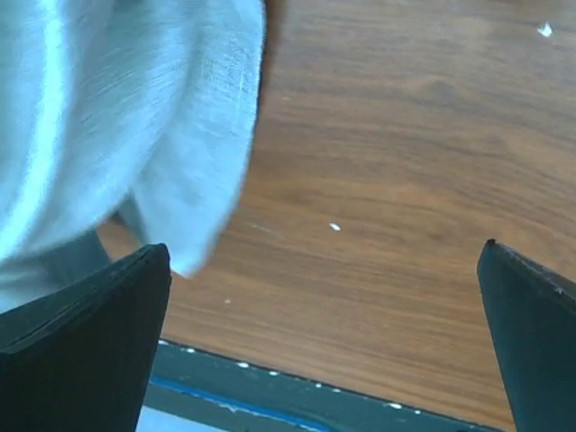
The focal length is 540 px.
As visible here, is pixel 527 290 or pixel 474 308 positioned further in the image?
pixel 474 308

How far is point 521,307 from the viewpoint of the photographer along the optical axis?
116 millimetres

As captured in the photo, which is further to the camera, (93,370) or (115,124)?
(115,124)

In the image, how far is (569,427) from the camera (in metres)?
0.09

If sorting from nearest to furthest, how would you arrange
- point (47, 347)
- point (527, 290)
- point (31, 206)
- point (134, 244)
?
point (47, 347), point (527, 290), point (31, 206), point (134, 244)

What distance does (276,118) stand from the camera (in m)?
0.25

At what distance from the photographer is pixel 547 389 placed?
102mm

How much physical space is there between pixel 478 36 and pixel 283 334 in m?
0.24

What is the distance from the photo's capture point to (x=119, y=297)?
4.64 inches

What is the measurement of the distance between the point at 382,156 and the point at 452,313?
114mm

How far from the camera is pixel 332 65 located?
219 millimetres

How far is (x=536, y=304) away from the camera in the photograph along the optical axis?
0.11m

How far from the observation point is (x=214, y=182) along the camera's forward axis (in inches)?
10.43

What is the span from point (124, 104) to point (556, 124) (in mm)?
167

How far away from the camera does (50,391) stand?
9.1cm

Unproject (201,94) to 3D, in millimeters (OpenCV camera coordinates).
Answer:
(-36, -51, 229)

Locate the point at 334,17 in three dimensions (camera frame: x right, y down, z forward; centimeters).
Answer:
(1.8, -7.6, 20.5)

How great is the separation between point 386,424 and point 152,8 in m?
0.33

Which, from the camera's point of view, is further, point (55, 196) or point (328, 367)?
point (328, 367)

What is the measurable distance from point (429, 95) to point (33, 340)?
17.4 centimetres

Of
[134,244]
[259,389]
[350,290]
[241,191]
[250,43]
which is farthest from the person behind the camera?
[259,389]

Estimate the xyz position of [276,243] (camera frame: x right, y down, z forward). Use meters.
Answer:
(-0.006, 0.015, 0.306)

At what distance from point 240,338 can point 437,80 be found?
0.24 metres
